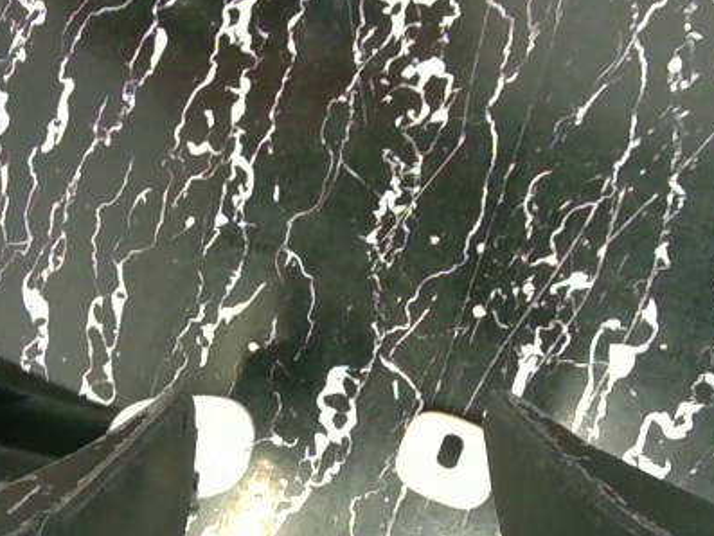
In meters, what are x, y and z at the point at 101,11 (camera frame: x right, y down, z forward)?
(-0.174, -0.174, 0.486)

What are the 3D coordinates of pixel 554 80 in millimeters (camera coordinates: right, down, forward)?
(113, -107, 411)

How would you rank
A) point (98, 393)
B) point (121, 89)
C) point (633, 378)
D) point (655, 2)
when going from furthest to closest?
point (121, 89) > point (98, 393) > point (655, 2) > point (633, 378)

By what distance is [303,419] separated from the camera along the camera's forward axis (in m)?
0.413

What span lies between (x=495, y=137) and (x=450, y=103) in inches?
1.34

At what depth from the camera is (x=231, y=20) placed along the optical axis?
0.463 metres

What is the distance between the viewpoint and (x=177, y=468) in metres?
0.131

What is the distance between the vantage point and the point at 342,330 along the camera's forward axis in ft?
1.364

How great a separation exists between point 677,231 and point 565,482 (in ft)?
1.074

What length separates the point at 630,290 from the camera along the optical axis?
0.384 metres

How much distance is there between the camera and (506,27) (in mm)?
422

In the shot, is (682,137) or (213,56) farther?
(213,56)

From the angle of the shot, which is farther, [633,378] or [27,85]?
[27,85]

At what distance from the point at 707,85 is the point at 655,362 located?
15.4 centimetres

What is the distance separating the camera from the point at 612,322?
0.384 m

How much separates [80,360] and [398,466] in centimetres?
22.0

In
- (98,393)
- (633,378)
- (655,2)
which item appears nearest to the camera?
(633,378)

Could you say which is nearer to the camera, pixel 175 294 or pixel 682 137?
pixel 682 137

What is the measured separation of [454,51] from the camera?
0.427 meters

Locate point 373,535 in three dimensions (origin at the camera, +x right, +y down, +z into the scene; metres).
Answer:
(0.009, 0.153, 0.394)

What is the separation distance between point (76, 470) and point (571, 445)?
0.075 metres

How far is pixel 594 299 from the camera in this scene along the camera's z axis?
0.388 meters

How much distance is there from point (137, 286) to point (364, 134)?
0.173 m
